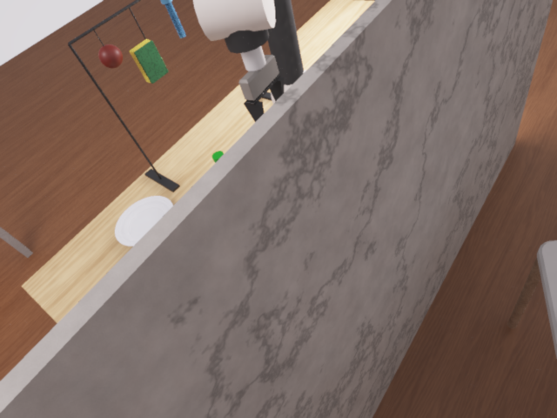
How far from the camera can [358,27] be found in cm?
43.1

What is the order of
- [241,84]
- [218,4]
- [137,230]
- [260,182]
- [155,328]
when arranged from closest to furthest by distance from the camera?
[155,328], [260,182], [218,4], [241,84], [137,230]

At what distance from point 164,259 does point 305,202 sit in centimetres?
19.3

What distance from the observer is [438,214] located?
3.340 feet

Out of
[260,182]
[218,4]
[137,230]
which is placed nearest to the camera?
[260,182]

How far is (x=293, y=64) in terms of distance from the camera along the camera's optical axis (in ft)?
3.363

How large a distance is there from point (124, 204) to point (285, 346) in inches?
34.57

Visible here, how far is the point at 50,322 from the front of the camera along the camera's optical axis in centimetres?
181.0

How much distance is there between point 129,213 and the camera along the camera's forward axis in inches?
46.10

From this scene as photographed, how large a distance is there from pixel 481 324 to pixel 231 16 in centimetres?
126.0

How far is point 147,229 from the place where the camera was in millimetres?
1122

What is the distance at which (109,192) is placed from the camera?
2331 millimetres

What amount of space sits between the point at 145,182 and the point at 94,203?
1.223 meters

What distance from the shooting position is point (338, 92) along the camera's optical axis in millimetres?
426

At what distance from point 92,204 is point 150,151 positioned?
1.590ft

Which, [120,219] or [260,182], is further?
[120,219]

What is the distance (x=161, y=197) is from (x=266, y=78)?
0.575 metres

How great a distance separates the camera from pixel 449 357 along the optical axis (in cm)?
129.0

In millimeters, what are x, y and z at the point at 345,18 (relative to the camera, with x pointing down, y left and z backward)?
(-806, -286, -1646)

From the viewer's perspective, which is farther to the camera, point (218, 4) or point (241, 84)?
point (241, 84)

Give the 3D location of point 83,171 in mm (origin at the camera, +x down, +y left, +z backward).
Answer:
(-242, 1273, -2543)

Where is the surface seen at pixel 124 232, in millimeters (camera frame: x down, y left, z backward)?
(67, 447, -1130)

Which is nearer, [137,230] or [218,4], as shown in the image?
[218,4]
